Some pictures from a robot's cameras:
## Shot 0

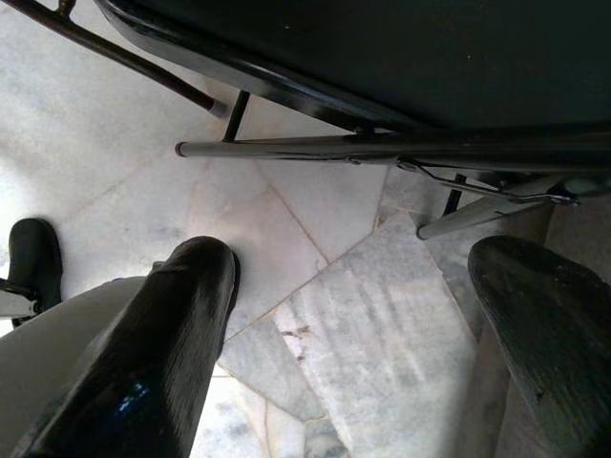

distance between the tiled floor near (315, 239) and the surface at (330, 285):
8.2 centimetres
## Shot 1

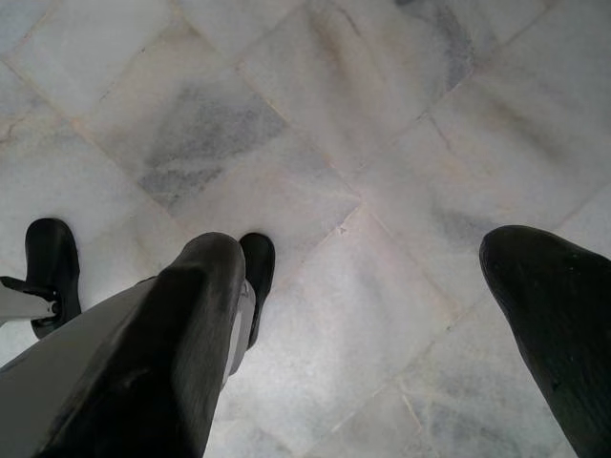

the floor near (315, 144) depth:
65.2 centimetres
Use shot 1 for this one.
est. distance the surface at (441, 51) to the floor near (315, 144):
28.1 centimetres
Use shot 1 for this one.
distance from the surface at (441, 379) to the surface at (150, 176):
60.6 centimetres
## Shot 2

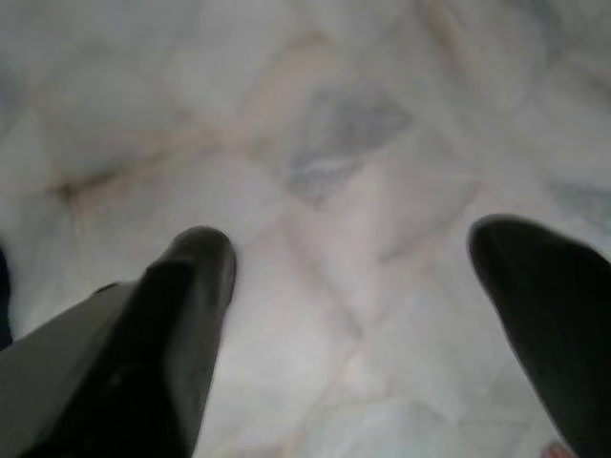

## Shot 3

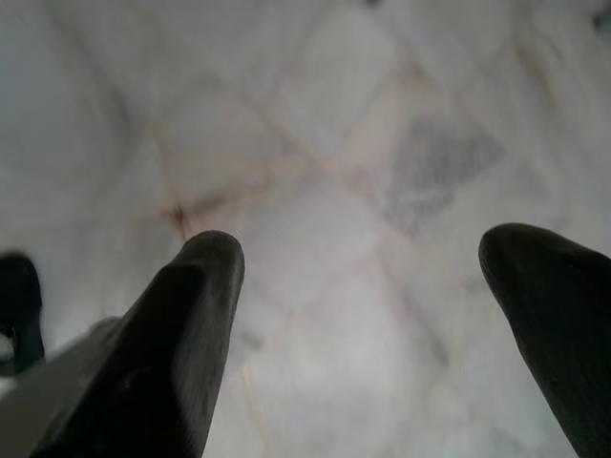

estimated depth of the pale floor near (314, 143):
65.3 centimetres
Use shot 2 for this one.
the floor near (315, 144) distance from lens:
66.1 centimetres
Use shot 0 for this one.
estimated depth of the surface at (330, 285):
64.5 centimetres
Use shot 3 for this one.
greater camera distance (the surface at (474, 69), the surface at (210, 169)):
the surface at (474, 69)
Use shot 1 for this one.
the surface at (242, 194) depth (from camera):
63.9 centimetres
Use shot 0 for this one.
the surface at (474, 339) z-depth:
66.1 centimetres
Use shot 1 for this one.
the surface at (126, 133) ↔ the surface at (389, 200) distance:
44.7 centimetres
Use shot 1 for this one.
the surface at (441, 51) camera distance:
67.7 centimetres
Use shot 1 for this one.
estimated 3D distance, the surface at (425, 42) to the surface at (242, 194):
41.4 centimetres
